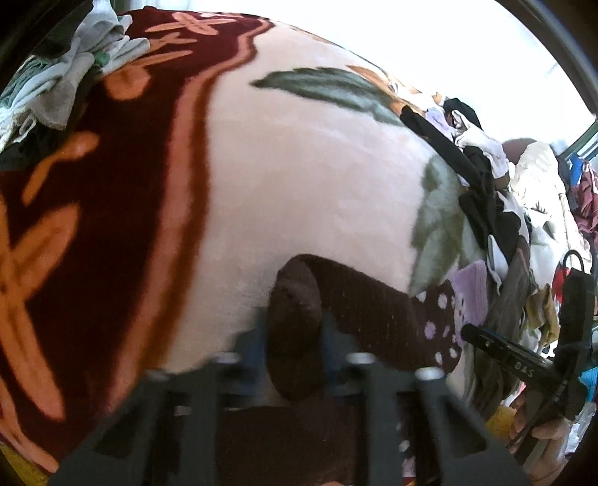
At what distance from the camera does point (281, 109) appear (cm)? approx. 16.3 centimetres
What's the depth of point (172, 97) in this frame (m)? approx. 0.136 metres
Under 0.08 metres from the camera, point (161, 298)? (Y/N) N
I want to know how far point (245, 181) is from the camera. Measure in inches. approx. 5.4 inches
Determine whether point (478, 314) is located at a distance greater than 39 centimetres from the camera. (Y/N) N
